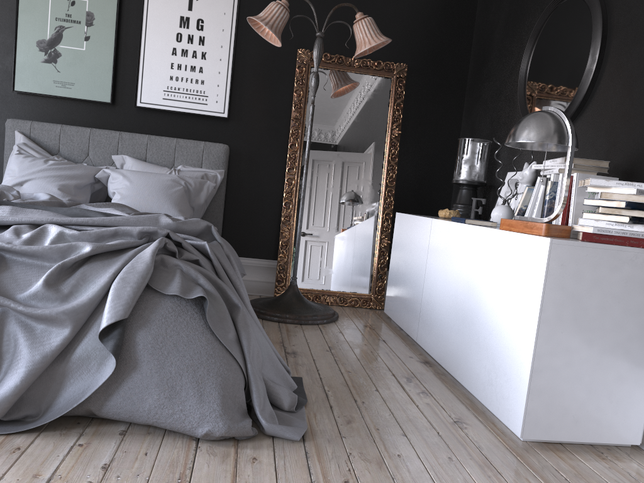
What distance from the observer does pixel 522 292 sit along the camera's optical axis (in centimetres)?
242

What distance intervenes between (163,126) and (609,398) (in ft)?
12.9

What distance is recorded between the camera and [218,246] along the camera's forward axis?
2.70m

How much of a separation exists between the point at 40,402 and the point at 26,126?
3.19m

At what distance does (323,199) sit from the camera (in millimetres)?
4908

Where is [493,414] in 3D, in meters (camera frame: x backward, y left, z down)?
(-2.69, -0.83, 0.78)

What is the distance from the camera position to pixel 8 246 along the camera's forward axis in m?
2.20

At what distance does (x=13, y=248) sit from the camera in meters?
2.20

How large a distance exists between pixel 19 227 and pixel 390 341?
243cm

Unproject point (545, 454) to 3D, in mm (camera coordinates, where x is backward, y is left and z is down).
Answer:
(-2294, -920, 830)

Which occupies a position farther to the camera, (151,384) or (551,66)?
(551,66)

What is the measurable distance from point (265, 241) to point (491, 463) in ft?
10.6

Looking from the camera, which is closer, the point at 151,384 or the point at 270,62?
the point at 151,384

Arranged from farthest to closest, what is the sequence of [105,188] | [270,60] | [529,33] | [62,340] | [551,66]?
[270,60] > [105,188] > [529,33] > [551,66] > [62,340]

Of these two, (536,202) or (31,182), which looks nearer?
(536,202)

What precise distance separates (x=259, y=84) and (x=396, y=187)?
1527mm

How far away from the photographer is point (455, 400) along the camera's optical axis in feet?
9.28

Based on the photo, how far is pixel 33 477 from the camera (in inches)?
67.6

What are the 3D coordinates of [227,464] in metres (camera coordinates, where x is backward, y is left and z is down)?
(-1.92, 0.33, 0.73)

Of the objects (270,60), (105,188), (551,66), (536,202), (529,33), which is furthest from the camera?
(270,60)

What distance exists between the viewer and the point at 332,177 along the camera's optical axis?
491 centimetres

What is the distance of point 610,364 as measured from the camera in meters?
2.33

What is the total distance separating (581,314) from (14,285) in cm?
226
